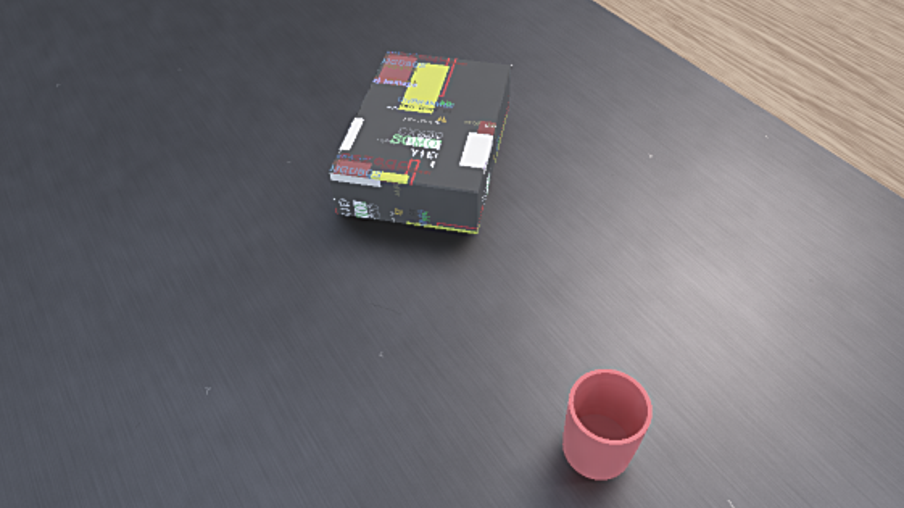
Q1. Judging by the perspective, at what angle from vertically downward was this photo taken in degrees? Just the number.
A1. 40

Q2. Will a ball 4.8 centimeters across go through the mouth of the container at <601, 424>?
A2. No

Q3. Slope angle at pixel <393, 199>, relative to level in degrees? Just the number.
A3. 90

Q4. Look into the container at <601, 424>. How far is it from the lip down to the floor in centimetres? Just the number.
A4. 3.1

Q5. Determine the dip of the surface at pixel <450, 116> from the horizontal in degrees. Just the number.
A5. 0

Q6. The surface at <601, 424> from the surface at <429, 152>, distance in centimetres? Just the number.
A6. 15.6

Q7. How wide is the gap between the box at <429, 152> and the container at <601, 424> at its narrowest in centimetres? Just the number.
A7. 10.8

